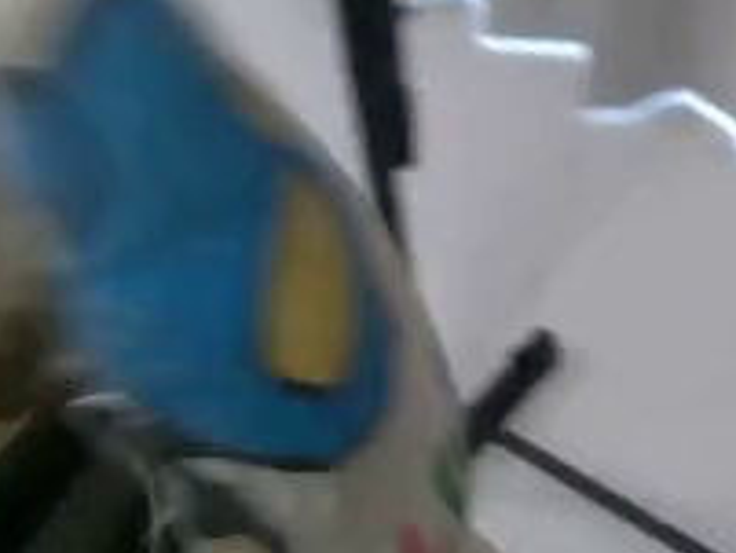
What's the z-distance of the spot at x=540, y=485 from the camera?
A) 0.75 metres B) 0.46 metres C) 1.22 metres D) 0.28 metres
C
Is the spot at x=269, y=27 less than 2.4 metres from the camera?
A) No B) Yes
B
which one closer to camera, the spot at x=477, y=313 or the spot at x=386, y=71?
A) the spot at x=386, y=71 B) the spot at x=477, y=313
A
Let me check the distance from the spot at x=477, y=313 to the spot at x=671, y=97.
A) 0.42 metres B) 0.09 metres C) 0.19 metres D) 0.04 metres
A
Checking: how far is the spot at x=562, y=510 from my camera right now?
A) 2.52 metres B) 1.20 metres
B
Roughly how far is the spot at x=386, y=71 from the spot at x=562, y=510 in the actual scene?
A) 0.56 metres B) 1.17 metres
A
